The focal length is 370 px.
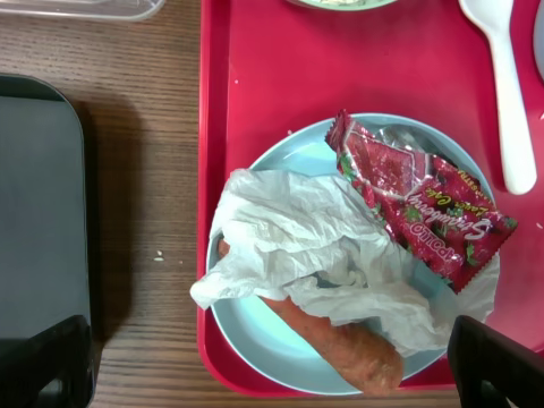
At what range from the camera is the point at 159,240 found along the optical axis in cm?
22.9

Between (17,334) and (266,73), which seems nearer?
(266,73)

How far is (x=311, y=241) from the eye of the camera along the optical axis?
0.622ft

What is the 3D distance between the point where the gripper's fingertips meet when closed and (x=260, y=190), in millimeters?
108

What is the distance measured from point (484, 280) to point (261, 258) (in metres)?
0.142

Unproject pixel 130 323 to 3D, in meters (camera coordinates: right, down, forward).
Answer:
(-0.093, 0.078, 0.240)

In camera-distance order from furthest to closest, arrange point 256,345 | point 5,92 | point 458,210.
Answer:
point 256,345 > point 458,210 > point 5,92

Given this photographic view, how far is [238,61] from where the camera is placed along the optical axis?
0.205 m

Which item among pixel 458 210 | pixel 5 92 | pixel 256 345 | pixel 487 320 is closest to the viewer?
pixel 5 92

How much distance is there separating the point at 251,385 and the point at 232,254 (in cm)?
11.0

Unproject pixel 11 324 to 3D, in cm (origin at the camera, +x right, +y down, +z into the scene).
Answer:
(-16.2, 7.5, 22.8)

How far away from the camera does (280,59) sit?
0.681 ft

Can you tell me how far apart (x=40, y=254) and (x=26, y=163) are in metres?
0.054

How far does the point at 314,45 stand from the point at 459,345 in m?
0.173

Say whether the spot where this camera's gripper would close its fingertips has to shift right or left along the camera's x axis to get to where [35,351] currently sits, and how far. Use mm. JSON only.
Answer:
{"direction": "left", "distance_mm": 47}

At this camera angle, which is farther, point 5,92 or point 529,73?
point 529,73

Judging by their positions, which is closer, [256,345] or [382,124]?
[382,124]

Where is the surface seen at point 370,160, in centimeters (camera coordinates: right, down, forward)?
(5.5, -2.5, 20.7)

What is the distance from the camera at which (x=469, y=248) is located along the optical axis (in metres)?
0.222

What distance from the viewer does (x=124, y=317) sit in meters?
0.239

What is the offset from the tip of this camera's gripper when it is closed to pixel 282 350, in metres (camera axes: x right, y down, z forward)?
(0.008, 0.065, 0.152)

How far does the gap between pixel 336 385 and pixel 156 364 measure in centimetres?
12.2

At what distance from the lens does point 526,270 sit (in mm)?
265

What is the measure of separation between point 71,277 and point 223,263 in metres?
0.103

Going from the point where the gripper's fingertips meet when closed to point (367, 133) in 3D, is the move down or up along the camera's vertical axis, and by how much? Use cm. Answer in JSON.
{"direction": "up", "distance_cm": 7.3}

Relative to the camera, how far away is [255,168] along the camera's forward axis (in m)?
0.200

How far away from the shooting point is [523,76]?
8.96 inches
